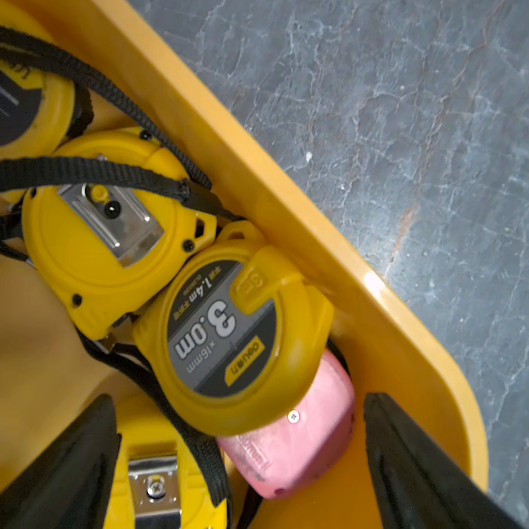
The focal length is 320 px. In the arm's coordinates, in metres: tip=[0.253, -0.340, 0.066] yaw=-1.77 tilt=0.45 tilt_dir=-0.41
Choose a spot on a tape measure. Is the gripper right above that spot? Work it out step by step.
Tape measure: at (230, 335)
Where the gripper would land: (237, 415)
Gap right in the image ≈ -0.002 m
Gap up in the image ≈ 0.021 m
Image right, in the arm's axes = (cos(yaw), sin(yaw)) = (cos(-1.77), sin(-1.77)) = (-0.198, -0.980)
Image up, in the arm's axes = (-sin(yaw), cos(yaw)) = (0.980, -0.198)
Move = gap right × image right + gap up × image up = -0.002 × (-0.198, -0.980) + 0.021 × (0.980, -0.198) = (0.021, -0.002) m
Goal = tip + move = (0.253, -0.340) + (0.021, -0.002) = (0.274, -0.342) m
Length of the move = √(0.021² + (-0.002)²) = 0.021 m
Lined up (within 0.02 m)? 0.021 ≥ 0.02, so no
